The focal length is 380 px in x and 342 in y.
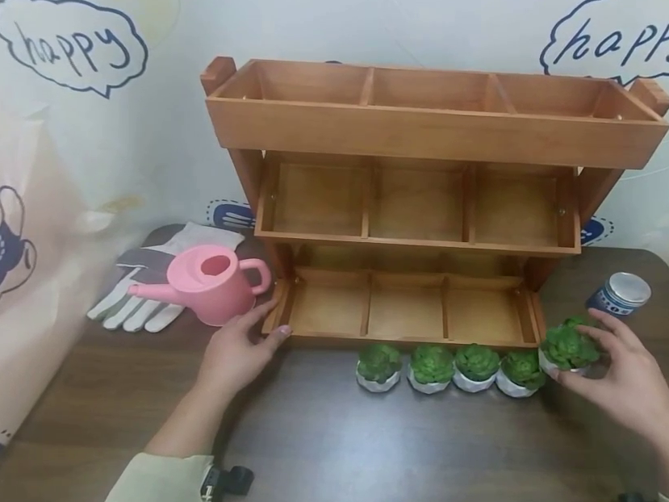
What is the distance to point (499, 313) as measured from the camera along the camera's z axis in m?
0.602

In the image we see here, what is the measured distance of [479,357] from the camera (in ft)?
1.676

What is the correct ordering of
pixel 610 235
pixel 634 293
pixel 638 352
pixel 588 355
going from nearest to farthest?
pixel 638 352
pixel 588 355
pixel 634 293
pixel 610 235

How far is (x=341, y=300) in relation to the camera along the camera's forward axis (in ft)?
2.199

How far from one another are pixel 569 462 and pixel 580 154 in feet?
1.455

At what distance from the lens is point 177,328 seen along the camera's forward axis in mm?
667

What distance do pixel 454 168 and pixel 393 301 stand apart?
28.8cm

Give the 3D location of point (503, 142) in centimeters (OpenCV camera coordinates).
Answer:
(14.8, -10.6, 31.5)

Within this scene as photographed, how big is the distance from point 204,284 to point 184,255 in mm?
71

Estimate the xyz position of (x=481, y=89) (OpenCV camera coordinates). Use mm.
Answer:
(162, -198, 397)

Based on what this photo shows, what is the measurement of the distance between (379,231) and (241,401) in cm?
33.4

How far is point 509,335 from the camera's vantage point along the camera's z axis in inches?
22.83

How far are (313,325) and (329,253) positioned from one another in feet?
0.524

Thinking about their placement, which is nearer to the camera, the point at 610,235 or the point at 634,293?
the point at 634,293

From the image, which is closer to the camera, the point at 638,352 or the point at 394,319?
the point at 638,352

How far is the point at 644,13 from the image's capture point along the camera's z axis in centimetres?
33.6

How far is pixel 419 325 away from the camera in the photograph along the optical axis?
2.007 ft

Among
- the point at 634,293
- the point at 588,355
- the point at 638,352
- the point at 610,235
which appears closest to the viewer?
the point at 638,352

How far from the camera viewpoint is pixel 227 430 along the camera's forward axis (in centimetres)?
54.2

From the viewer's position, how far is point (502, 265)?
0.681 m

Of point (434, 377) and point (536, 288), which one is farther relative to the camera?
point (536, 288)

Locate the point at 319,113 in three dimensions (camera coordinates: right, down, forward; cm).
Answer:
(-1.2, -13.0, 32.8)

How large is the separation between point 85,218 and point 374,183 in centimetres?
47.9
